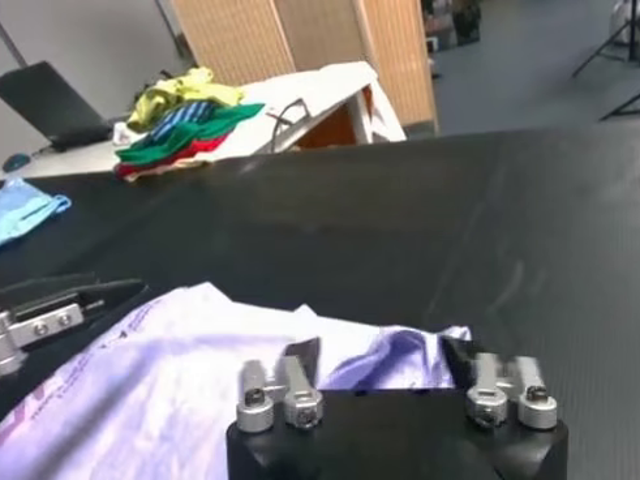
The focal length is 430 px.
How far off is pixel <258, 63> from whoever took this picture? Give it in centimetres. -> ~234.1cm.
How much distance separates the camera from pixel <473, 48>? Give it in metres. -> ~4.120m.
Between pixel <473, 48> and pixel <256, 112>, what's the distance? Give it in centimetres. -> ~390.1cm.
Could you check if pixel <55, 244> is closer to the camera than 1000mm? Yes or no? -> Yes.
